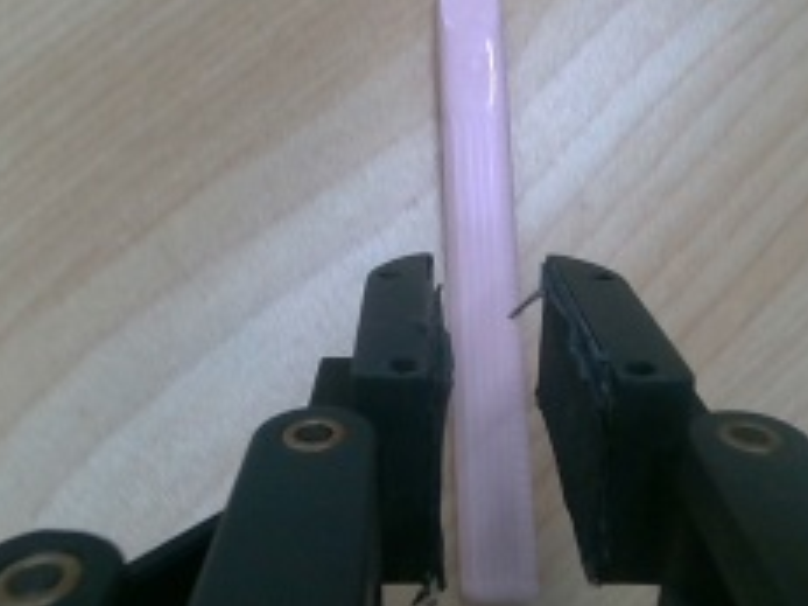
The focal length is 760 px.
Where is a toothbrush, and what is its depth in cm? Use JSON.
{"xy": [487, 464], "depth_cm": 13.2}
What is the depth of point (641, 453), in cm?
8.1
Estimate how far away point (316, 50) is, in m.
0.147
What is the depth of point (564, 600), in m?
0.128
